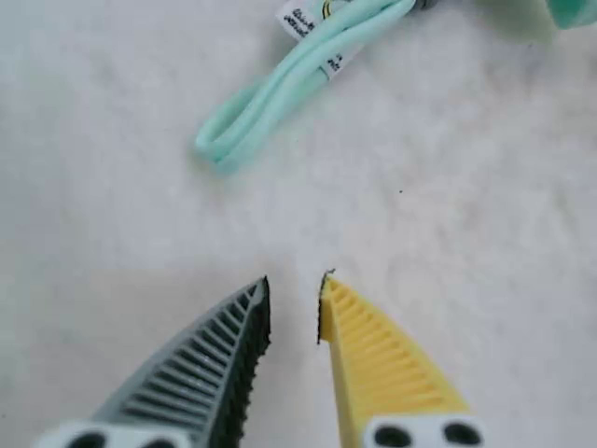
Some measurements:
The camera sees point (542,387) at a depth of 14 cm.
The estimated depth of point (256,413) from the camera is 14 cm.
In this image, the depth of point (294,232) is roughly 15 cm.
